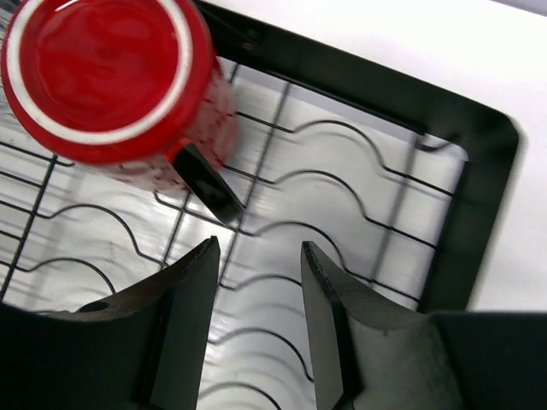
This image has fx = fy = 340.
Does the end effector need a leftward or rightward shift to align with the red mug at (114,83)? Confirmed: left.
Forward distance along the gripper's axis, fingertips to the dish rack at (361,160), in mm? It's 95mm.
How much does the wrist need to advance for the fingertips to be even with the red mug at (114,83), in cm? The red mug at (114,83) is 3.4cm ahead.
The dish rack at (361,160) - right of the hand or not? yes
